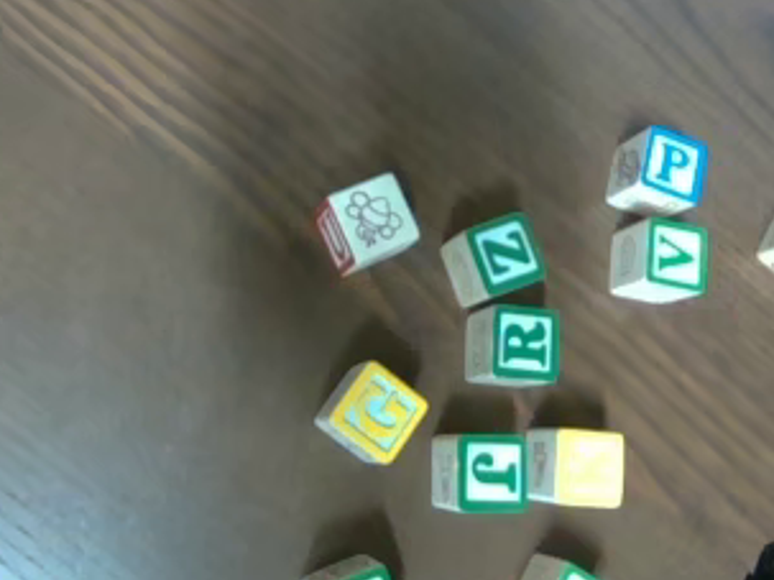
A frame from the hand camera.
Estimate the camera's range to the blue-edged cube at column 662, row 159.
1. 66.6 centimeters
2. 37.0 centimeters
2.
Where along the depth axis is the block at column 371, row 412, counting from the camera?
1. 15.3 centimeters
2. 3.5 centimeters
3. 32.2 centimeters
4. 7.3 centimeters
3.
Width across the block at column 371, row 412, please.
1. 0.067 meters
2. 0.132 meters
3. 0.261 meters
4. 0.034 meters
4.
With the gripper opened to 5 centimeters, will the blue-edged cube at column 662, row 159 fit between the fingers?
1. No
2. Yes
2.
